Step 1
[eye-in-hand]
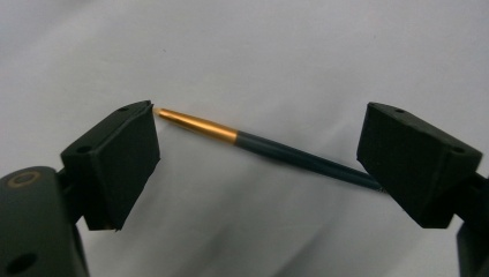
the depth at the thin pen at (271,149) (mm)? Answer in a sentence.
From the lens, the thin pen at (271,149) is about 114 mm away.
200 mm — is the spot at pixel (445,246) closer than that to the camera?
yep
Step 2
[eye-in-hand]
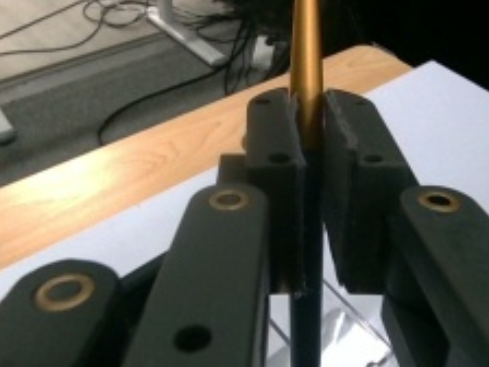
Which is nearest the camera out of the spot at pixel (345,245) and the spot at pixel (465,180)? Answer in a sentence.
Between the spot at pixel (345,245) and the spot at pixel (465,180), the one more in the foreground is the spot at pixel (345,245).
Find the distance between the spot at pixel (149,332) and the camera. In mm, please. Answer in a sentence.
Looking through the camera, the spot at pixel (149,332) is about 56 mm away.
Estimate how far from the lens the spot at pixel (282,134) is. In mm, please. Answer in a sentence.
Relative to the camera, the spot at pixel (282,134) sits at a depth of 96 mm.
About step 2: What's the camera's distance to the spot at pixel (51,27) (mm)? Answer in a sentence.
The distance between the lens and the spot at pixel (51,27) is 1872 mm.
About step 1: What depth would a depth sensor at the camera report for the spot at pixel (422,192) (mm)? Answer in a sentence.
The range from the camera to the spot at pixel (422,192) is 70 mm.
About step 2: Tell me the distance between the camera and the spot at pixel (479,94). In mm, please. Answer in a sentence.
The spot at pixel (479,94) sits 500 mm from the camera.
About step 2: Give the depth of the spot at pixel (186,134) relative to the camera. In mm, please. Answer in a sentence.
Along the camera's viewing axis, the spot at pixel (186,134) is 469 mm out.
